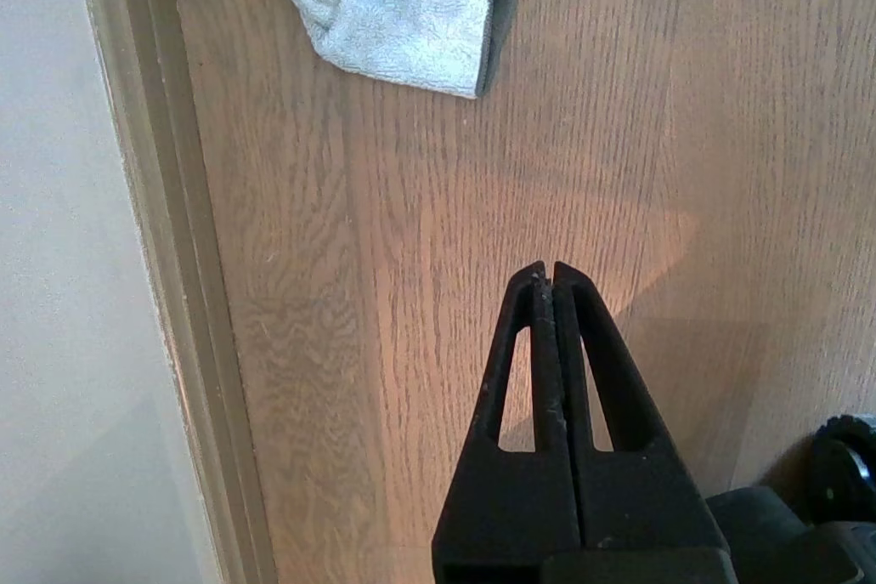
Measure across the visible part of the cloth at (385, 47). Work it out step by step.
Actual span ≈ 12.7 cm
Edges: (314, 47), (489, 47)
Apparent span = 489 - 314 = 175 px
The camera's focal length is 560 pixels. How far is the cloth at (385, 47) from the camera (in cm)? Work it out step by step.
Depth = focal length × actual span / apparent span = 560 × 12.7 / 175 = 40.6 cm
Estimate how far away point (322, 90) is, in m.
0.433
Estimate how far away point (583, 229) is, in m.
0.478
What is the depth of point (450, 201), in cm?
47.0
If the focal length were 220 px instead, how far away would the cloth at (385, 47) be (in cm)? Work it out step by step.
Depth = focal length × actual span / apparent span = 220 × 12.7 / 175 = 16.0 cm
